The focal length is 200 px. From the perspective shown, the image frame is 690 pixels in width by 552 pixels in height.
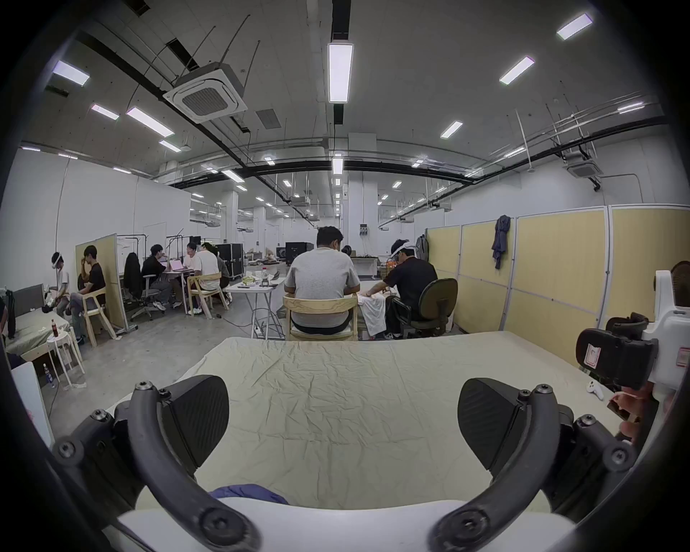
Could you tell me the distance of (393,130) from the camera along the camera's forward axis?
5.778m

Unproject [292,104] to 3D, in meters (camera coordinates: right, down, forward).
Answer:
(-1.475, -4.823, 4.230)

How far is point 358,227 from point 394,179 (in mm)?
2469

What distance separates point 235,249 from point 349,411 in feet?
22.522

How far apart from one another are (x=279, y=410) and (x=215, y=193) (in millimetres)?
8499

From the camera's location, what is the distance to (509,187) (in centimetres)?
503.3

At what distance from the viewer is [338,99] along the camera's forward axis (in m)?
2.371

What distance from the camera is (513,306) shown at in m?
1.464

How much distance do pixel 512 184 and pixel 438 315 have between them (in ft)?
21.915

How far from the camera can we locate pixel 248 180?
655.5cm

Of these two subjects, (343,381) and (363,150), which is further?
(363,150)

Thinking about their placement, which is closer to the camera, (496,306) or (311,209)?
(496,306)

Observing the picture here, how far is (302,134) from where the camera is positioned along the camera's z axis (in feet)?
19.292

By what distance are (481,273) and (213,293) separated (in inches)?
151.22

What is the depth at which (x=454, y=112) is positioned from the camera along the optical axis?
160.73 inches

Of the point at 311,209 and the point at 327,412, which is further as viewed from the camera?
the point at 311,209

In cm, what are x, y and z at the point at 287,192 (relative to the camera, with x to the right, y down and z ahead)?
(-236.2, -348.2, 770.9)

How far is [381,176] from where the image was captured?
22.101 feet

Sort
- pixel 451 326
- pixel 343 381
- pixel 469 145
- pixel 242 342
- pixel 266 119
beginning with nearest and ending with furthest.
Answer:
pixel 343 381 < pixel 242 342 < pixel 451 326 < pixel 266 119 < pixel 469 145

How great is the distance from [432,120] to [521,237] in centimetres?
577.2

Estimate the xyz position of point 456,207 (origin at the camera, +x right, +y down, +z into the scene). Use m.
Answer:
(5.165, -3.215, 8.212)

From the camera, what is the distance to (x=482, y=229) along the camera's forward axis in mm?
1983

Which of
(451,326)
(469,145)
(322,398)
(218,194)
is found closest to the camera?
(322,398)
